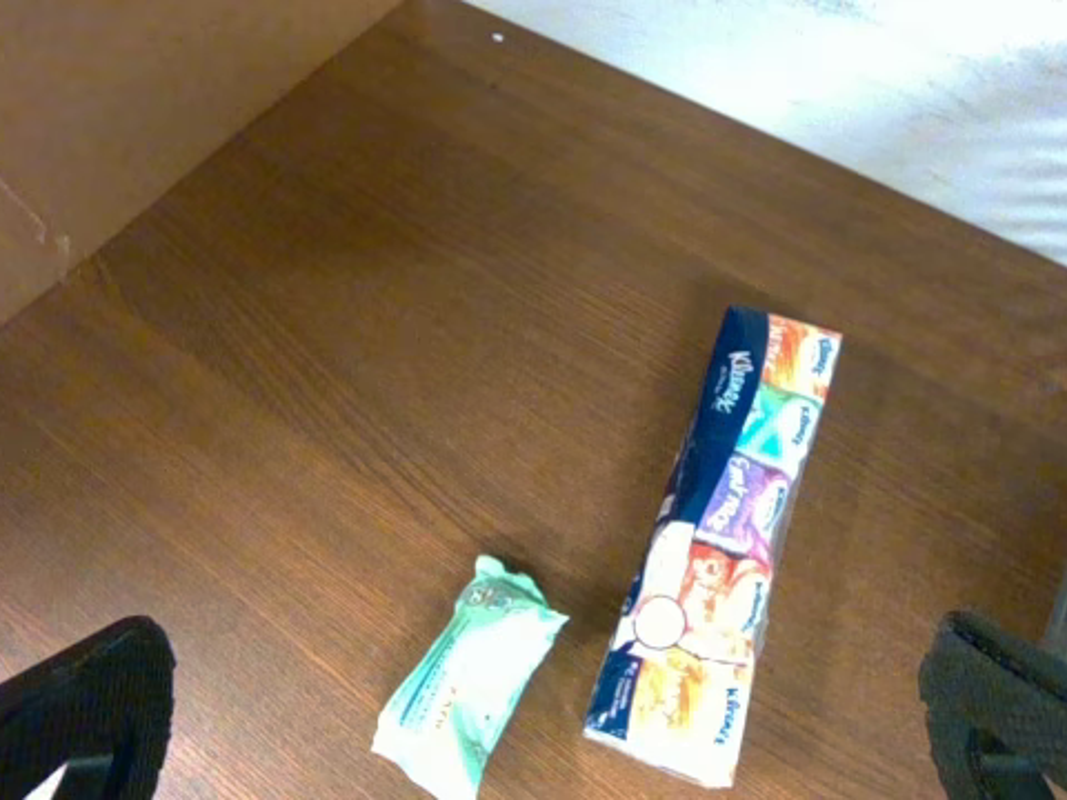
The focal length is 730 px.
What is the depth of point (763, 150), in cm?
60.0
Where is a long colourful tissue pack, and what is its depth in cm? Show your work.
Position in the image: (670, 703)
Endpoints: (653, 528), (776, 559)
Size in pixels = √((776 − 653)² + (559 − 528)²) = 127 px
True size ≈ 6.6 cm
Depth = focal length × true size ÷ size in pixels = 730 × 6.6 ÷ 127 = 37.9 cm
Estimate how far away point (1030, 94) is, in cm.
46.4
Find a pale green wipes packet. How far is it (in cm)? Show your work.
Position in the image: (447, 712)
Endpoints: (425, 656), (513, 702)
Size in pixels = √((513 − 425)² + (702 − 656)²) = 99 px
True size ≈ 5.4 cm
Depth = focal length × true size ÷ size in pixels = 730 × 5.4 ÷ 99 = 39.8 cm
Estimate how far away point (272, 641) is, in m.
0.422
